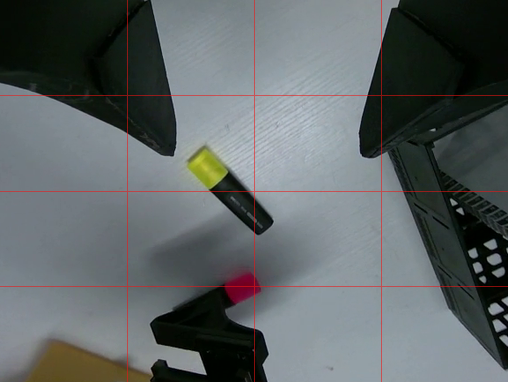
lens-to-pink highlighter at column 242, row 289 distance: 377mm
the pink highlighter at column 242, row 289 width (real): 37mm
